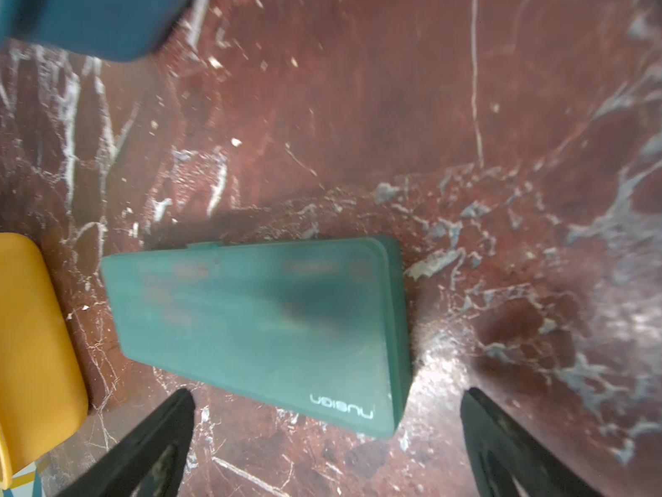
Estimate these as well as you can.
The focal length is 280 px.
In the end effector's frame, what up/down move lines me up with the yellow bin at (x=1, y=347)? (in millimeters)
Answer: Down 113 millimeters.
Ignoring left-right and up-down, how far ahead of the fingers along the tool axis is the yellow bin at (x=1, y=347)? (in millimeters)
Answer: 130 millimeters.
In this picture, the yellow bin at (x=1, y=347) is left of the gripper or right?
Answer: Left.
